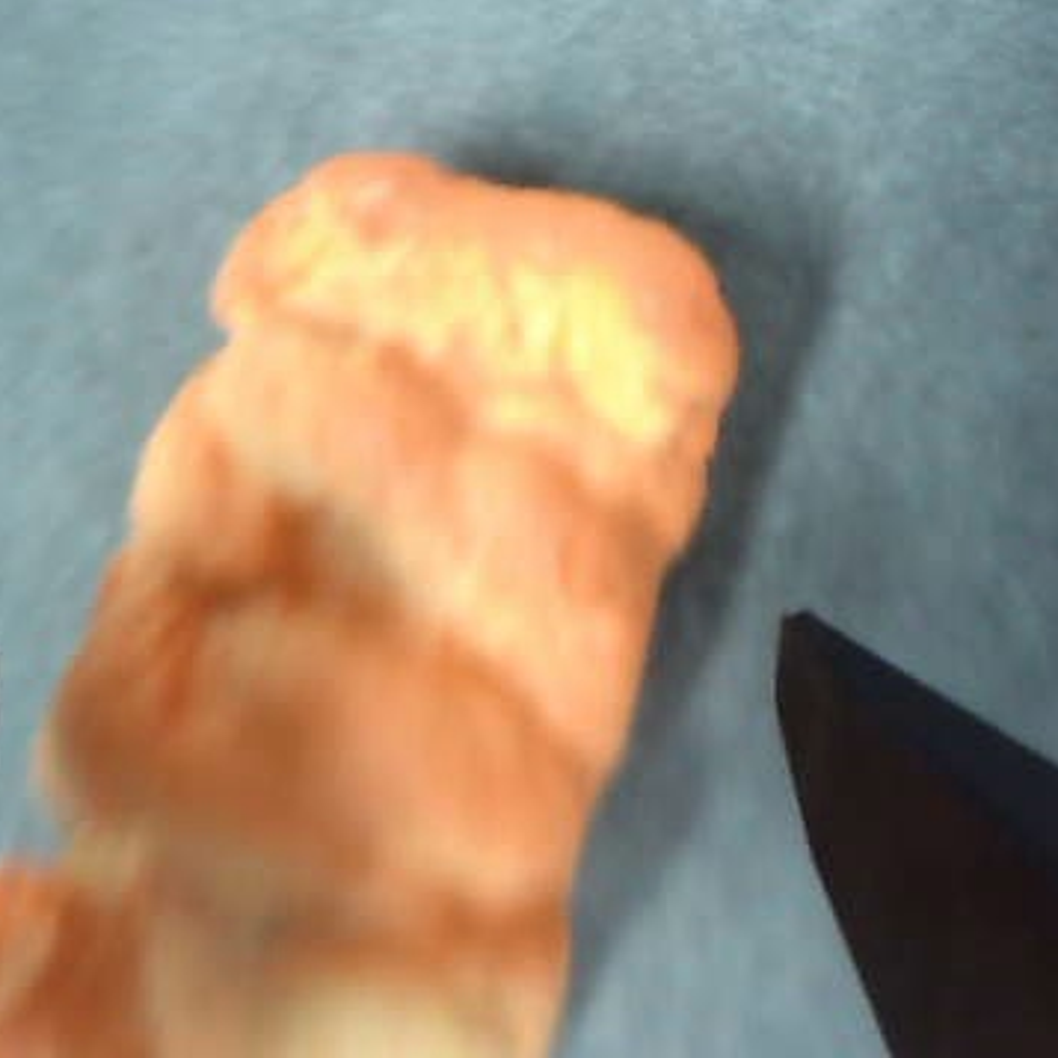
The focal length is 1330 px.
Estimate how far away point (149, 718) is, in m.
0.127
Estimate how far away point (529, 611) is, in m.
0.125
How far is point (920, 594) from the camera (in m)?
0.151
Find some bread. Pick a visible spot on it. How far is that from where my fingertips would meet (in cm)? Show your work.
Where the fingertips would meet: pixel (392, 663), depth ≈ 12.3 cm
Bread: pixel (336, 733), depth ≈ 12.3 cm
Ahead = object depth − fingertip depth = 12.3 − 12.3 = 0.0 cm
Right of the fingertips ≈ -0.5 cm
Down from the fingertips ≈ 0.6 cm
Total distance = √(ahead² + right² + down²) = √(0.0² + (-0.5)² + 0.6²) = 0.8 cm
